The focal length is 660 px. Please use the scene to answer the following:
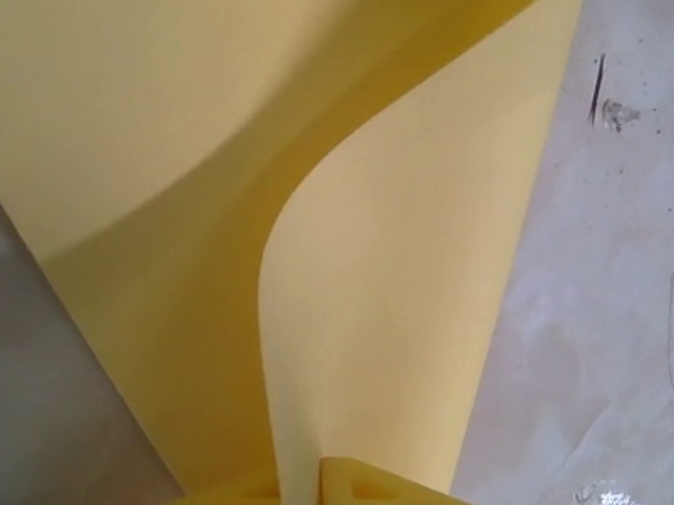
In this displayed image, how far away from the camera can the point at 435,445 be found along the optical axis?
0.116 metres

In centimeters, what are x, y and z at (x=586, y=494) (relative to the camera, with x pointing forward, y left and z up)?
(14.5, -5.4, -5.3)

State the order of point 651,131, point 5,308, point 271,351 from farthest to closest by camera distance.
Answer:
point 651,131 > point 271,351 > point 5,308

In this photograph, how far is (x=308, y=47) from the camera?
9.1 cm

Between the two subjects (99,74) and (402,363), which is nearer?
(99,74)

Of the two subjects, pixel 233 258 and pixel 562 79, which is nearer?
pixel 233 258

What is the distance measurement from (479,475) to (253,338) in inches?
2.26

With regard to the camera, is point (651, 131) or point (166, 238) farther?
point (651, 131)

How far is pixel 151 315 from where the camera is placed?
8.4cm

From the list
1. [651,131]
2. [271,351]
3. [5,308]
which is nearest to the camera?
[5,308]

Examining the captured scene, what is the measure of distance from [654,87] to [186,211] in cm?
10.2

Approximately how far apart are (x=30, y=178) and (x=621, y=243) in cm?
11.3

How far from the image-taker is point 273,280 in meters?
0.095

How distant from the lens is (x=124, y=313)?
8.2cm

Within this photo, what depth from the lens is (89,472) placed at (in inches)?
3.24

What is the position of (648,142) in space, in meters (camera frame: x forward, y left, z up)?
(0.137, -0.064, 0.023)

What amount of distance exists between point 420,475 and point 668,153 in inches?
3.41

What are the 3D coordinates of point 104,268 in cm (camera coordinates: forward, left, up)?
(8.0, 2.8, -0.2)

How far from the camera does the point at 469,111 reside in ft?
0.357

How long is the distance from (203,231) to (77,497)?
37 millimetres

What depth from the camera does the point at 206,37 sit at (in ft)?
0.270

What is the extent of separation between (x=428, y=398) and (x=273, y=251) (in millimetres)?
40

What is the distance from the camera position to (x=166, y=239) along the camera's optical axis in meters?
0.084
